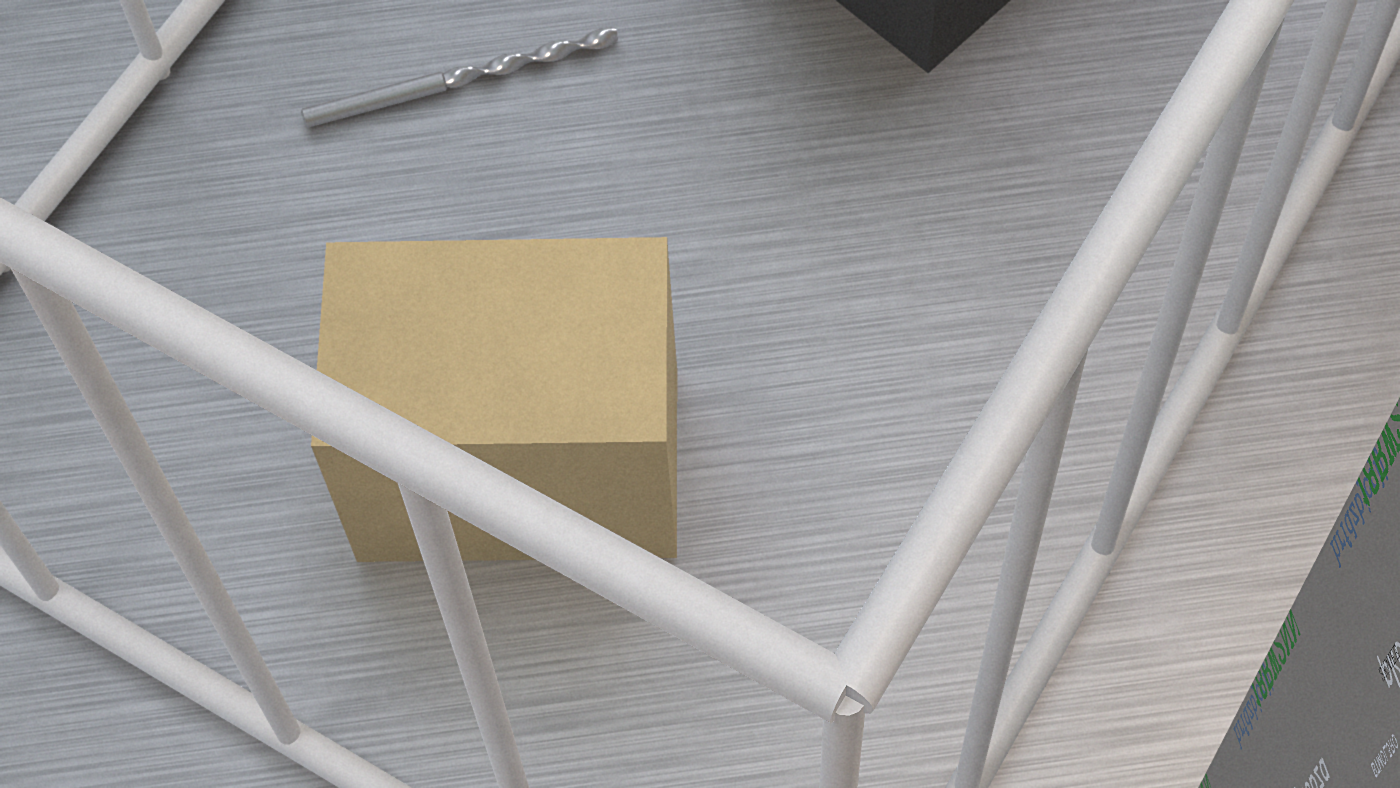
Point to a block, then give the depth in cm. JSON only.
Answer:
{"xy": [510, 377], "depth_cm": 36.1}

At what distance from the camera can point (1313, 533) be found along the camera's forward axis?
39.4 cm

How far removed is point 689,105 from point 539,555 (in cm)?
21.9

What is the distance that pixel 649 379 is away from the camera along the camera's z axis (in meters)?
0.360

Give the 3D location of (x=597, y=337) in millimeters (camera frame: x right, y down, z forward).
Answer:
(-15, -8, 363)

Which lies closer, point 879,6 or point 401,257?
point 401,257

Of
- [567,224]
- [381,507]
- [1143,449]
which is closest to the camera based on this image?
[1143,449]

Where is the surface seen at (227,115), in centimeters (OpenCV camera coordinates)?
(-8.3, -4.9, 43.4)

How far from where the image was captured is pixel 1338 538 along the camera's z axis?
0.243m

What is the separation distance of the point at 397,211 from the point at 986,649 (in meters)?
0.154

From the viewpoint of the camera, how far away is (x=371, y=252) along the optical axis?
371 mm

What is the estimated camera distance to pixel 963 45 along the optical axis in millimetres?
437

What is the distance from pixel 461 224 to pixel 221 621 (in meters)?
0.114

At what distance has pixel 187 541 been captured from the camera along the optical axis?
0.306 meters

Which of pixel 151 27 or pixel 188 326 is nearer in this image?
pixel 188 326

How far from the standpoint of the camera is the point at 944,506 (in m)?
0.223

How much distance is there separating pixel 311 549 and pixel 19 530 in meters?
0.049

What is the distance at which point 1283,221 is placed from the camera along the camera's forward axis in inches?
16.21
